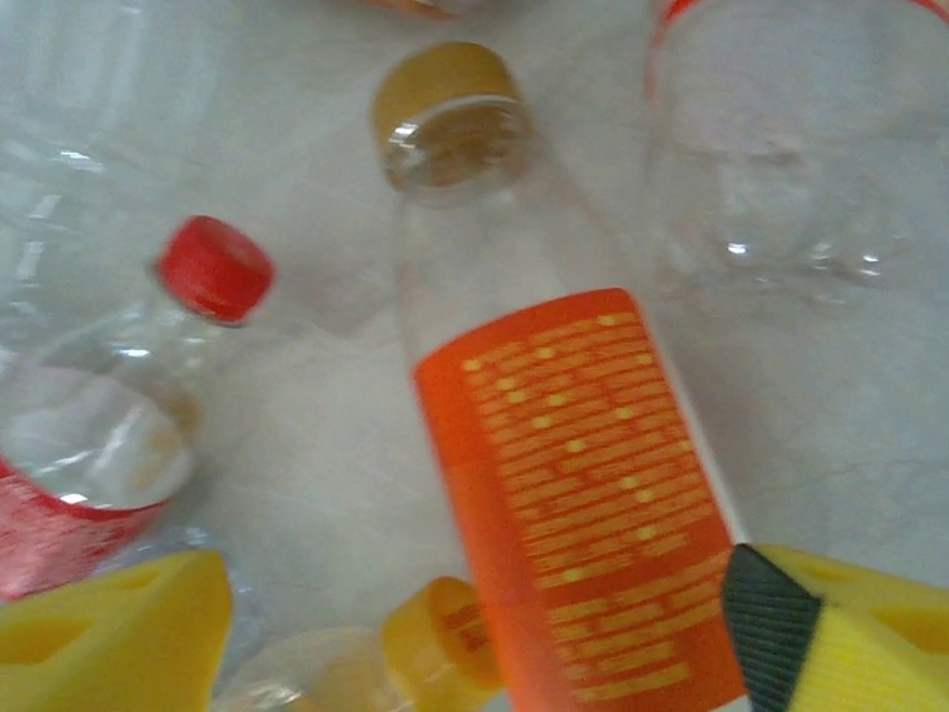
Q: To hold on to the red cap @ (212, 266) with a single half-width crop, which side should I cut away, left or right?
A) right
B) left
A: A) right
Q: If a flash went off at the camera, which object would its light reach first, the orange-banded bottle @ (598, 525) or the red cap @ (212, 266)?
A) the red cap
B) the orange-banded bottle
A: B) the orange-banded bottle
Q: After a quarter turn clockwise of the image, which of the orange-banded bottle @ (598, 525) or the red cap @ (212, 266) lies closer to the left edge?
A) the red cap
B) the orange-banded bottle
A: B) the orange-banded bottle
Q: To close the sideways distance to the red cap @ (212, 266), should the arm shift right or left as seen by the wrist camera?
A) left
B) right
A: A) left
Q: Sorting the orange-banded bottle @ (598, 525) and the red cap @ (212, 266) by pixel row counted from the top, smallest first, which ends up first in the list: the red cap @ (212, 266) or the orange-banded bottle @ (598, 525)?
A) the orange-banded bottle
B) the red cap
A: B) the red cap
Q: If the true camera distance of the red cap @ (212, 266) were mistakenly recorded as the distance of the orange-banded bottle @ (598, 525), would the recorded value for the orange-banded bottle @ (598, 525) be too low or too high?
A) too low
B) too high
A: B) too high
